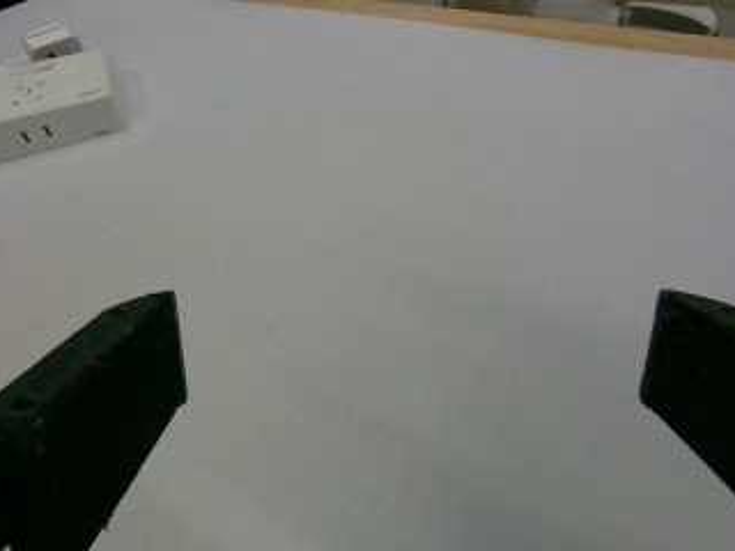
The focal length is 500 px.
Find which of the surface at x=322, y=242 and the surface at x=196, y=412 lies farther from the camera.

Farther: the surface at x=322, y=242

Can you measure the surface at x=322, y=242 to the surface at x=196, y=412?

I'd say 9 cm.

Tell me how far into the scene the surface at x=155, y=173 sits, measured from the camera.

The depth is 28 cm.

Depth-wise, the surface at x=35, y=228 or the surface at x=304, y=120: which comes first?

The surface at x=35, y=228 sits closer.

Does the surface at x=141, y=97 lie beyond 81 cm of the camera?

No.

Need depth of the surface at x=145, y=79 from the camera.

About 37 cm from the camera.

